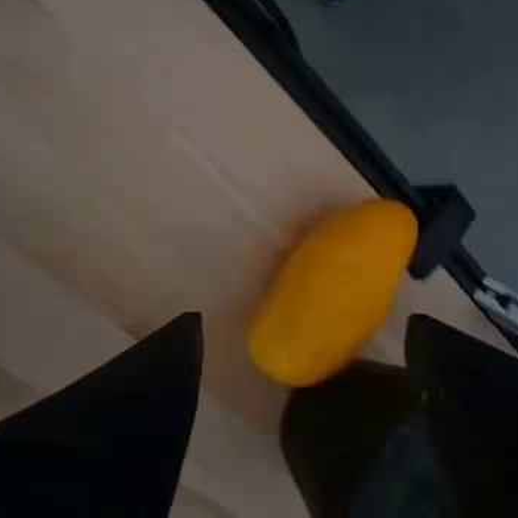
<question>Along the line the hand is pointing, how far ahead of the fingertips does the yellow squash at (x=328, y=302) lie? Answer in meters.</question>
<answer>0.110 m or so.</answer>
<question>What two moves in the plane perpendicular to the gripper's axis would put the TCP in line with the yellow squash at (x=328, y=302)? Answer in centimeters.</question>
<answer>Go 1.7 cm right and 4.3 cm down.</answer>
